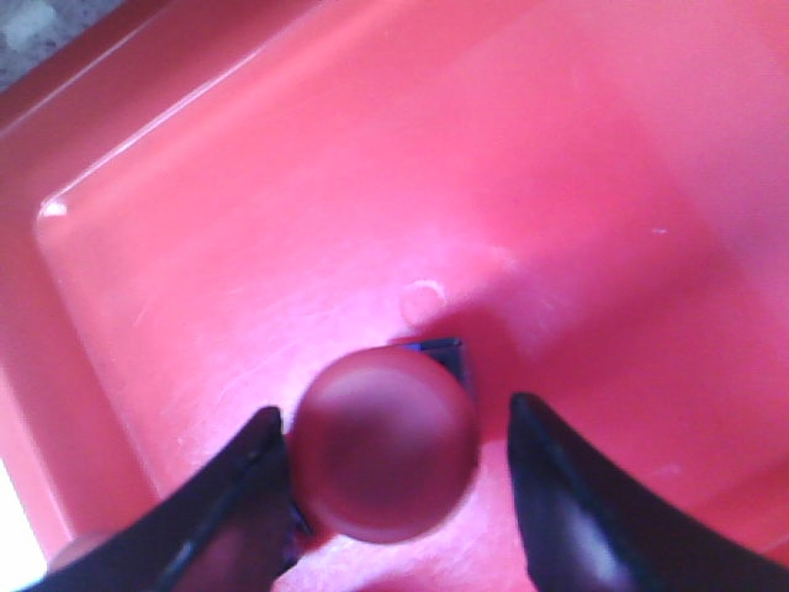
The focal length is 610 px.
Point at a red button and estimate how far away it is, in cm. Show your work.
Pixel: (388, 445)
Opposite edges: (370, 350), (398, 541)
Span in the image = sqrt((398 - 370)^2 + (541 - 350)^2) = 193 px
Physical span: about 3.6 cm
Distance = focal length * physical span / span in the image = 610 * 3.6 / 193 = 11.4 cm
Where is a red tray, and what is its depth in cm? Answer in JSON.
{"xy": [248, 185], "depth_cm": 21.2}
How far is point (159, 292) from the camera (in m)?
0.217
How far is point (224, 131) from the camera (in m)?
0.216
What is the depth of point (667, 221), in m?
0.183
